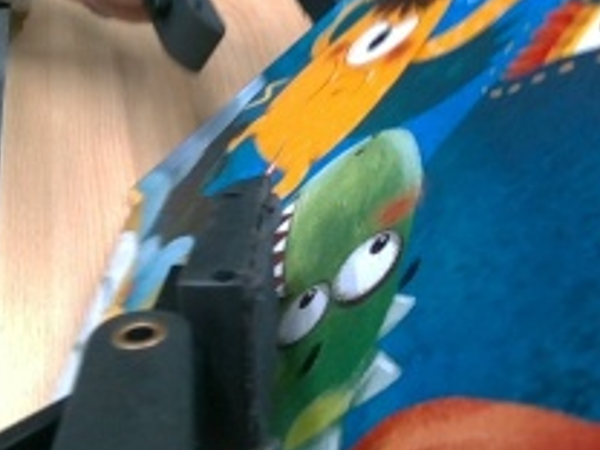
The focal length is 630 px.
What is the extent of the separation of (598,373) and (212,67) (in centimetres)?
32.5

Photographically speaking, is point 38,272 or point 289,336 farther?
point 38,272

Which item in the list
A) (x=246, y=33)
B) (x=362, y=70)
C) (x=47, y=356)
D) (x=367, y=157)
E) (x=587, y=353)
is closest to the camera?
(x=587, y=353)

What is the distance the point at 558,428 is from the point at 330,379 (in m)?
0.03

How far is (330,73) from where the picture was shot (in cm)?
18.4

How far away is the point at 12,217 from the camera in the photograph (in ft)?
0.86

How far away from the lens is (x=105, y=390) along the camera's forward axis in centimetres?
6.2

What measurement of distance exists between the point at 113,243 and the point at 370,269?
0.18 m

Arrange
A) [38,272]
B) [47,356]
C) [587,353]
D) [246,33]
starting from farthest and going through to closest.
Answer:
[246,33]
[38,272]
[47,356]
[587,353]

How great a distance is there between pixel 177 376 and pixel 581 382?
4.0 centimetres

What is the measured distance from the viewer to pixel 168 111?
32.6 cm

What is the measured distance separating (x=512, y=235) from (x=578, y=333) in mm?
17

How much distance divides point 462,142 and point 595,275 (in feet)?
0.12

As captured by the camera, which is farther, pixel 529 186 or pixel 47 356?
pixel 47 356

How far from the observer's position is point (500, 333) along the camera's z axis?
0.07 m

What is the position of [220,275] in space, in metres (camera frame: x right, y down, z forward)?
(-0.010, 0.006, 0.082)

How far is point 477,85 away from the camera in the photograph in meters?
0.10

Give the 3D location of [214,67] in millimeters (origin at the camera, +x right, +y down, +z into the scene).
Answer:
(-49, -91, 358)

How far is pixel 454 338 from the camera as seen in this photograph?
0.247 feet

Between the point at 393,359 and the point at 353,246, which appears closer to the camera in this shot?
the point at 393,359

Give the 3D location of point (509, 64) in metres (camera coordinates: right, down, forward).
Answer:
(0.034, -0.026, 0.099)

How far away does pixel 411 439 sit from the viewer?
7.1 cm

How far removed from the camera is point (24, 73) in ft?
1.10
